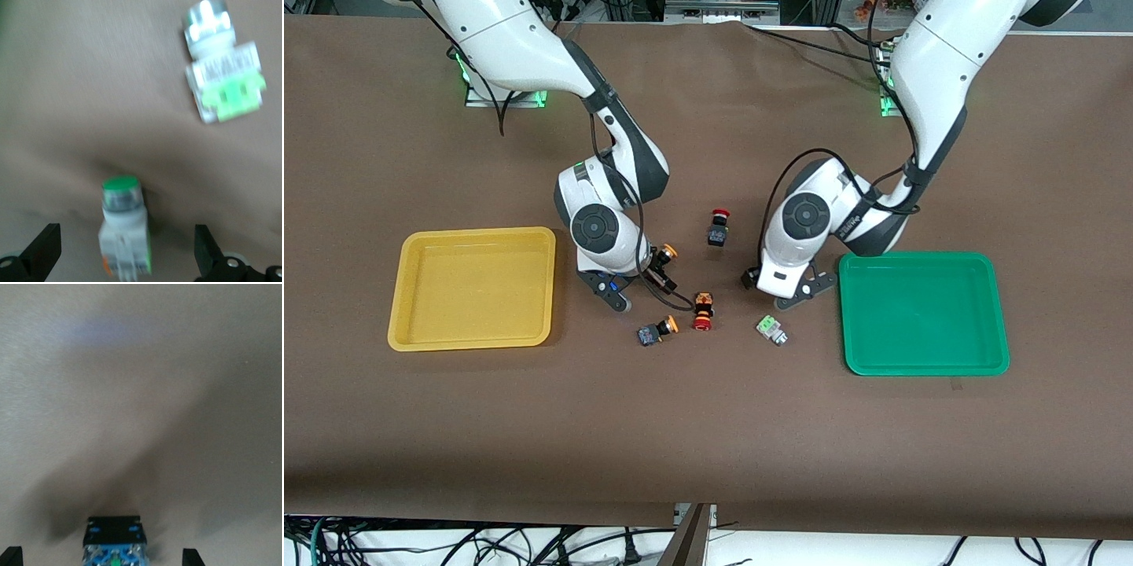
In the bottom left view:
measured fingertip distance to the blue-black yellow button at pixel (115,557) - 2 cm
